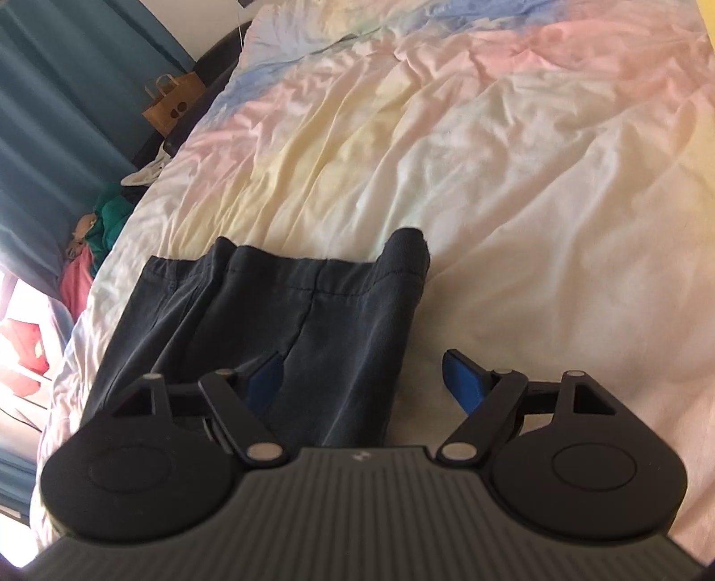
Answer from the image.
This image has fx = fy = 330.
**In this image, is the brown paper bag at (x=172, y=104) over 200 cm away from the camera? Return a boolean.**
false

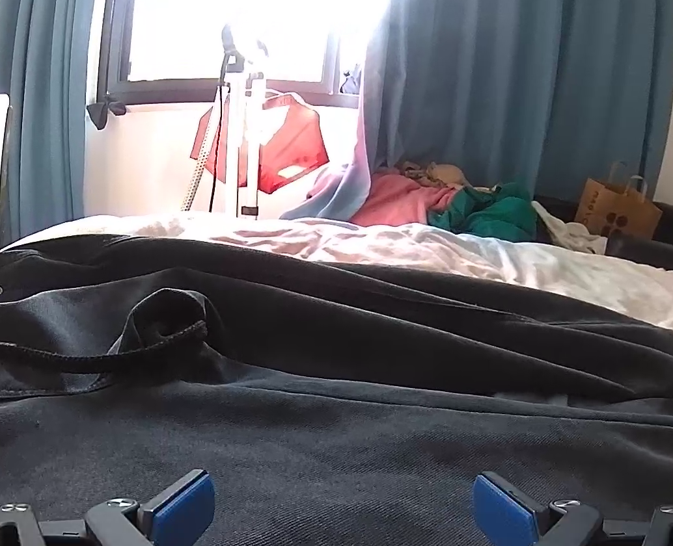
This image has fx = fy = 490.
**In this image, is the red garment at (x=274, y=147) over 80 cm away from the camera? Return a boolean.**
true

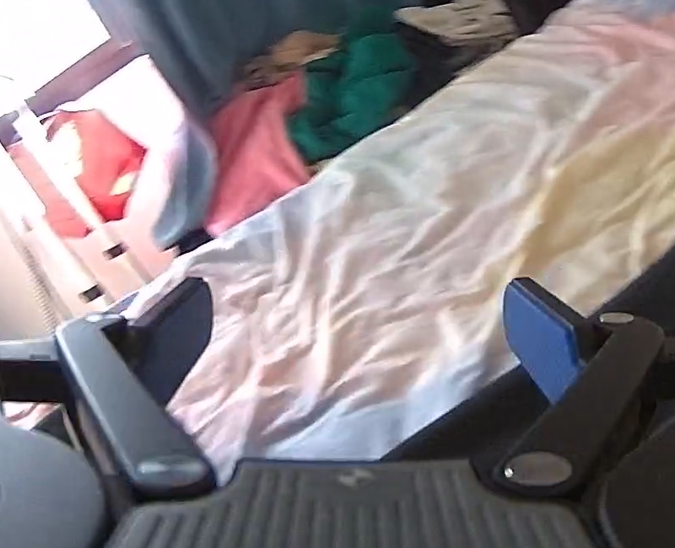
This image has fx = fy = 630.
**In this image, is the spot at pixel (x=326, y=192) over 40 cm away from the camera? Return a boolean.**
true

